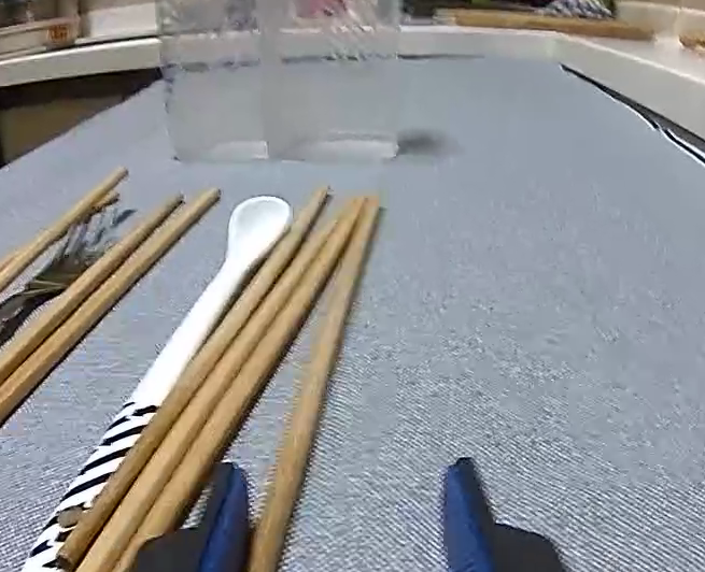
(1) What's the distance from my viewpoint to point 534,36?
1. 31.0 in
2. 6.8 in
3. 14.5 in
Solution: 1. 31.0 in
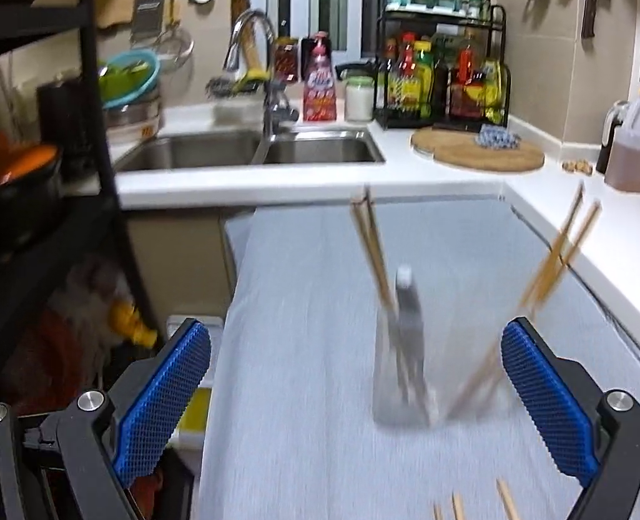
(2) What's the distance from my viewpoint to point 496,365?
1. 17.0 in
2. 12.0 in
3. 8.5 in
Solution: 2. 12.0 in
